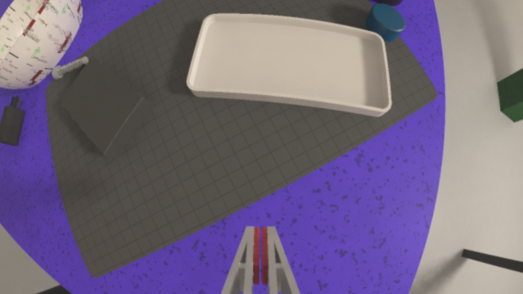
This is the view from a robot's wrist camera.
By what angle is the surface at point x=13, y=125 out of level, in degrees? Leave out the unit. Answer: 89
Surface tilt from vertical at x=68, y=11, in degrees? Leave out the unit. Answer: 11
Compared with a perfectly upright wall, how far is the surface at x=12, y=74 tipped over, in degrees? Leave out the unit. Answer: 5
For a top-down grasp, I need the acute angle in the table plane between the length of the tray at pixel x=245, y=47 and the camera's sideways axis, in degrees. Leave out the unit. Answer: 6
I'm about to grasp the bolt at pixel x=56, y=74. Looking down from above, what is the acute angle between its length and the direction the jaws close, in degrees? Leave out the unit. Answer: 4
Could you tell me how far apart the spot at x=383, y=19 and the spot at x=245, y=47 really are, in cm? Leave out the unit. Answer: 13.3
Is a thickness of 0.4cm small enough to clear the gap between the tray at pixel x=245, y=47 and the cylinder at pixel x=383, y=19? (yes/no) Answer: Yes
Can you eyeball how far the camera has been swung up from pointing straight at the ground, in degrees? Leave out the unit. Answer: 12
